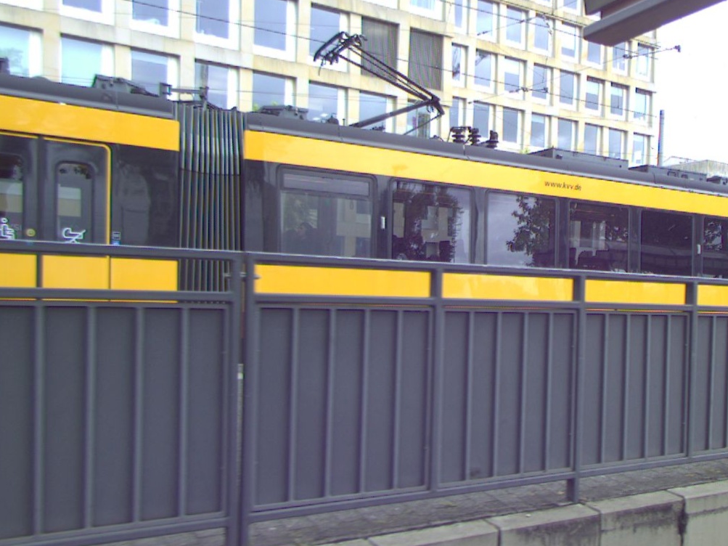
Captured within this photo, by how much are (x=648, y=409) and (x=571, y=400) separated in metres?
0.47

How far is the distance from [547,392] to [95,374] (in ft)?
5.52

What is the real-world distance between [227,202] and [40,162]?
7.46 feet

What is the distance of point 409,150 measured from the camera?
11.4 m

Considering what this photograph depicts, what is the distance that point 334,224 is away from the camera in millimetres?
10872

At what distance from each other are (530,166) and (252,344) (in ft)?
34.8

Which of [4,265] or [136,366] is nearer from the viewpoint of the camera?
[136,366]

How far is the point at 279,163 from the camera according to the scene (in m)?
10.6

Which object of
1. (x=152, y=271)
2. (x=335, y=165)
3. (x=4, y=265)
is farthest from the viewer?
(x=335, y=165)

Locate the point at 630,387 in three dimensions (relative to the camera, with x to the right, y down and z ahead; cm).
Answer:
(119, 49, 306)

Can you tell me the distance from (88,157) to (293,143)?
2.66 meters

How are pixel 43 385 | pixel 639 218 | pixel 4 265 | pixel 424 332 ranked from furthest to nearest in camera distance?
pixel 639 218, pixel 4 265, pixel 424 332, pixel 43 385

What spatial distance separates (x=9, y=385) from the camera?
214 cm

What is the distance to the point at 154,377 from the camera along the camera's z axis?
230cm

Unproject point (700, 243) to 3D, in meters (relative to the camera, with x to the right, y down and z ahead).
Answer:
(6.95, -0.60, 14.04)

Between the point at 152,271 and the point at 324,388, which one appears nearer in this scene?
the point at 324,388

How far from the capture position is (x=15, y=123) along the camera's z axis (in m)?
9.32

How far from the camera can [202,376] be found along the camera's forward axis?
2356mm

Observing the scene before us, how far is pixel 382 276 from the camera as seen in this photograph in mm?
11153

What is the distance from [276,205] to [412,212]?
13.7 feet

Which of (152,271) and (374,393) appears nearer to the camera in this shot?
(374,393)

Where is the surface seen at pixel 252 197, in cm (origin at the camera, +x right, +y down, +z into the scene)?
(-151, -101, 1042)

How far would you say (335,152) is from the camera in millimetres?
10904
